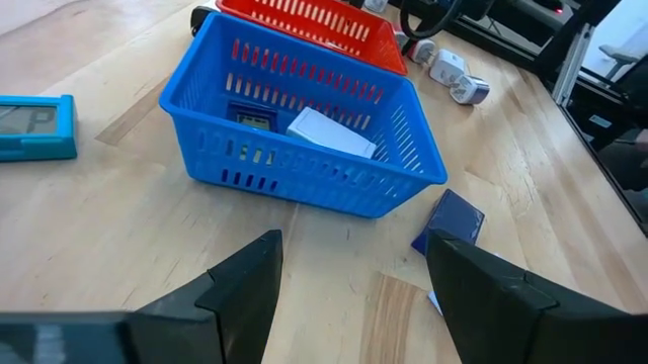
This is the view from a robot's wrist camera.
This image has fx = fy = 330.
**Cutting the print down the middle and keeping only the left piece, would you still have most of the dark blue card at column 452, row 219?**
no

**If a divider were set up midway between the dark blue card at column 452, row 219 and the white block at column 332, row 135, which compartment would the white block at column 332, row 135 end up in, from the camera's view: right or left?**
left

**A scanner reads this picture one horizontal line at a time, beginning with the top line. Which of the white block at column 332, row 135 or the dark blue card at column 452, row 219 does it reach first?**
the white block

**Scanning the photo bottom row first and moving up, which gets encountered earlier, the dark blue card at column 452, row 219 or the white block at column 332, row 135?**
the dark blue card

